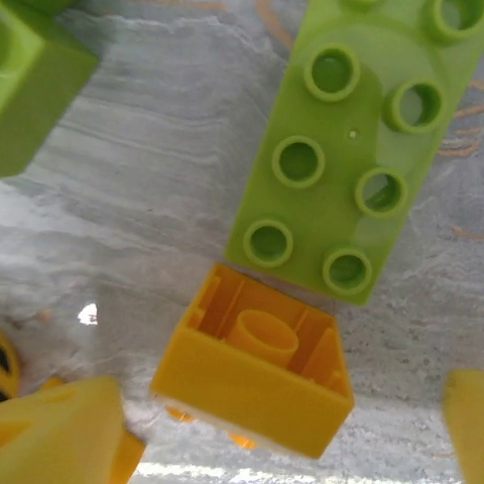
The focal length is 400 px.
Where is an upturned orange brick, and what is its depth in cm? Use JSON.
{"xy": [247, 378], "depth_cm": 6.5}
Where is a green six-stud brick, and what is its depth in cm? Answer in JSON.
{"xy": [357, 171], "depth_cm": 7.5}
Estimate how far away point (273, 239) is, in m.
0.078
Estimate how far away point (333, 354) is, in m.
0.078
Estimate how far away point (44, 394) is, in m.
0.080
